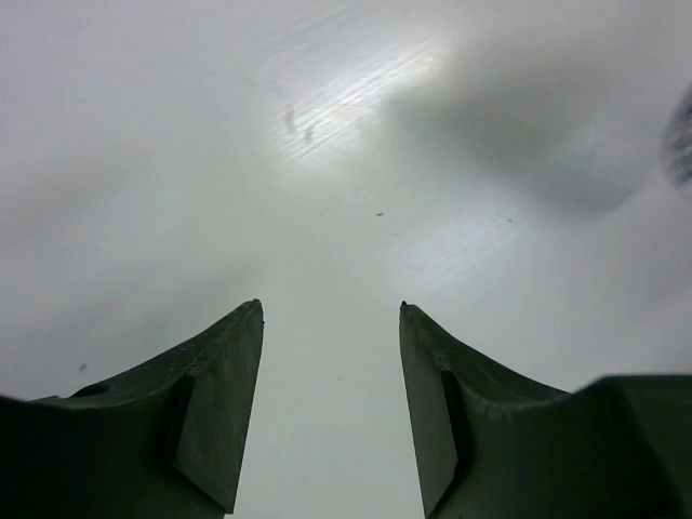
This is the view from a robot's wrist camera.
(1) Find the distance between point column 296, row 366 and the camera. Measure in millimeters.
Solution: 331 mm
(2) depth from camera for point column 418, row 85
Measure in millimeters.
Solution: 313 mm
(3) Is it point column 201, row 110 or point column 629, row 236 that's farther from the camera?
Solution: point column 629, row 236
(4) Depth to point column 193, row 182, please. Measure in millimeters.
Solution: 280 mm
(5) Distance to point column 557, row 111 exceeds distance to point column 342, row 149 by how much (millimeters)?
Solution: 47 mm
